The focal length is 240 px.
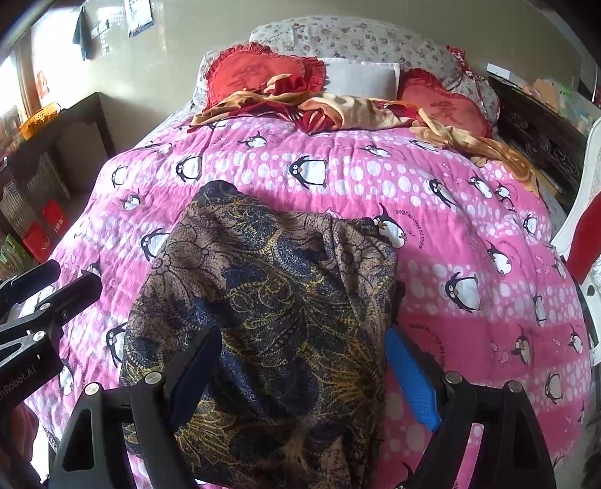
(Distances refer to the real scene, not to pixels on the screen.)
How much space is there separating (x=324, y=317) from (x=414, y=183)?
0.218 meters

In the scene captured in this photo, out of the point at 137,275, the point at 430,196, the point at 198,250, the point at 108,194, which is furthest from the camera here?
the point at 108,194

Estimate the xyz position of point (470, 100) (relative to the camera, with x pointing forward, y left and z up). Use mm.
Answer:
(642, -667, 595)

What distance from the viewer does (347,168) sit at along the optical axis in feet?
0.995

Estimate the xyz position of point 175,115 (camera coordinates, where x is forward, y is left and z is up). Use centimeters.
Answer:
(76.7, 49.6, 53.0)

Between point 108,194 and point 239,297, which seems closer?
point 239,297

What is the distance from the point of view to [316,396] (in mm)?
139

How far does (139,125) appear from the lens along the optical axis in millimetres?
1186

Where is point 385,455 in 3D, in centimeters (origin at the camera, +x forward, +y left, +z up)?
(12.1, -6.7, -15.9)

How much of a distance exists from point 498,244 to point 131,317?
451 millimetres

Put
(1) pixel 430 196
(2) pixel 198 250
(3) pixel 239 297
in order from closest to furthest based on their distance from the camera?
(3) pixel 239 297 → (2) pixel 198 250 → (1) pixel 430 196

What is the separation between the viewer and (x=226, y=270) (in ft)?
0.655

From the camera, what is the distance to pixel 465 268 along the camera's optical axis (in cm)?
23.1

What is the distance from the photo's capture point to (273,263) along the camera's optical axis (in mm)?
213

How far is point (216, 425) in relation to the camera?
116mm

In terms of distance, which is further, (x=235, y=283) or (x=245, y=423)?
(x=235, y=283)

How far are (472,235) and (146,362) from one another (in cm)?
38.1

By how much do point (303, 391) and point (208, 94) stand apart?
104.2 cm

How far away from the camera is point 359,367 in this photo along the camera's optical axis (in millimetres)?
142

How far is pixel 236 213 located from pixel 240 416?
191 mm

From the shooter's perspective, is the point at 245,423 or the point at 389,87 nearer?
the point at 245,423

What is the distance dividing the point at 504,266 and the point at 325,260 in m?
0.269

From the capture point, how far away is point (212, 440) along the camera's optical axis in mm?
110
